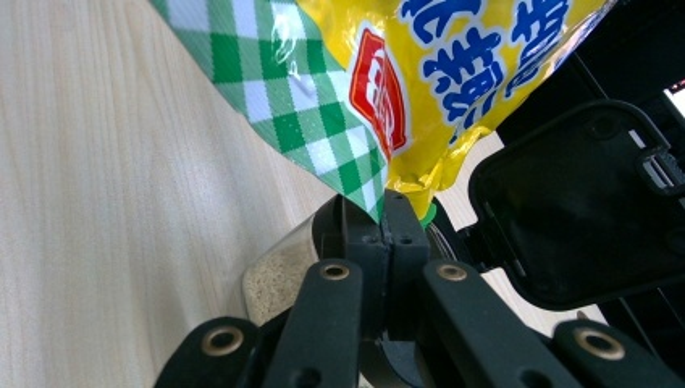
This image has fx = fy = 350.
Input: Of pixel (121, 253) and pixel (411, 217), which one is farther from the camera?
Output: Pixel (121, 253)
Input: Roughly how far is pixel (280, 243) from pixel (411, 217) in the actual scene? (Unit: inches) A rough figure will do.
Output: Approximately 3 inches
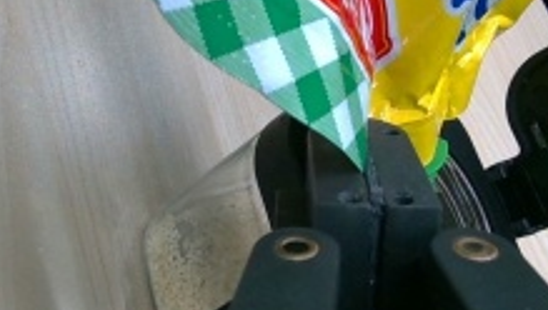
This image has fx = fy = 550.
Input: Of pixel (316, 276) and pixel (326, 166), which one is farther from the camera?
Output: Pixel (326, 166)
Input: Roughly how far is pixel (406, 193) from pixel (178, 223) in the actual scene? (Unit: inches) A rough figure will do.
Output: Approximately 4 inches
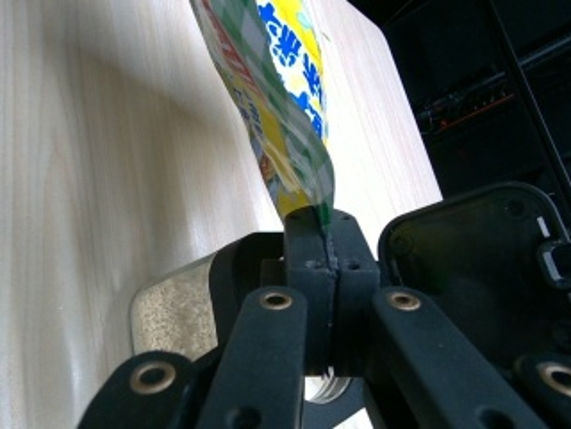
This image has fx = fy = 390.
Input: Of pixel (450, 240) and pixel (131, 79), which one is farther from the camera?
Output: Pixel (131, 79)
Input: Roughly how far is pixel (31, 179) from pixel (131, 79) in the actual scene? (Unit: inches) A rough figure will do.
Output: Approximately 4 inches
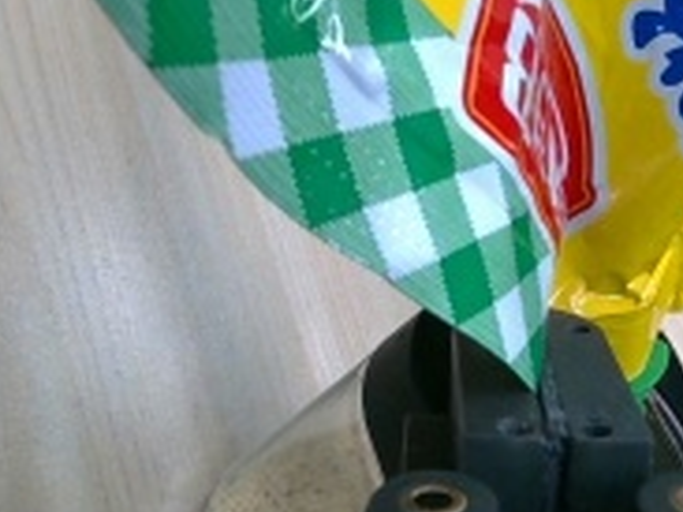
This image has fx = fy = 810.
Input: Of pixel (9, 274) and pixel (363, 211), which one is farther from the camera?
Output: Pixel (9, 274)
Input: Roughly how far is pixel (423, 278) from pixel (677, 173) in the actual scene? (Unit: inches) A rough figure will do.
Output: Approximately 2 inches
